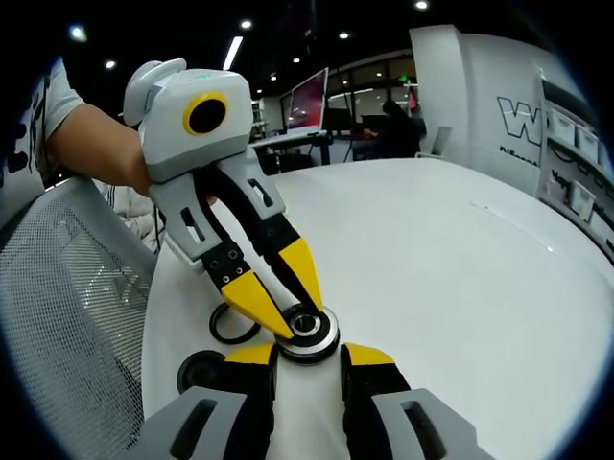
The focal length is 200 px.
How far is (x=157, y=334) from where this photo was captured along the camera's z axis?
5.05 inches

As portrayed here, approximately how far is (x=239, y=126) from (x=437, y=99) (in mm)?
2418

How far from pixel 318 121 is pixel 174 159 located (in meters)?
0.615

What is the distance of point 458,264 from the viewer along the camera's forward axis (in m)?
0.180

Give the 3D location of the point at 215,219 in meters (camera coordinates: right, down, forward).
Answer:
(-0.059, -0.014, 0.118)

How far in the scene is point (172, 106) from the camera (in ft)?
0.221

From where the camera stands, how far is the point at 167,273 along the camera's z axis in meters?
0.203

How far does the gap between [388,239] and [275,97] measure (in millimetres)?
5520

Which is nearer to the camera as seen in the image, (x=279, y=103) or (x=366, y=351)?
(x=366, y=351)

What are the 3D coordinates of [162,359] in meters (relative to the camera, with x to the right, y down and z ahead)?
(-0.116, 0.093, 0.108)

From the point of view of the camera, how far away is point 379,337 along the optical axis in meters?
0.127

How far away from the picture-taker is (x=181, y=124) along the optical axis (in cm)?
7.8

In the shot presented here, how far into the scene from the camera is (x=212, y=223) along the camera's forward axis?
0.373 feet

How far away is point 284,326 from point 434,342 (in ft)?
0.354

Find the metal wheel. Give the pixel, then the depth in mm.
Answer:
[308, 333], 116 mm

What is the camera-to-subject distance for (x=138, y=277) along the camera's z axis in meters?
0.208

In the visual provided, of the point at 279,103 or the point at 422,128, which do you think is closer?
the point at 422,128

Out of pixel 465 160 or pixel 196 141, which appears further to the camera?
pixel 465 160
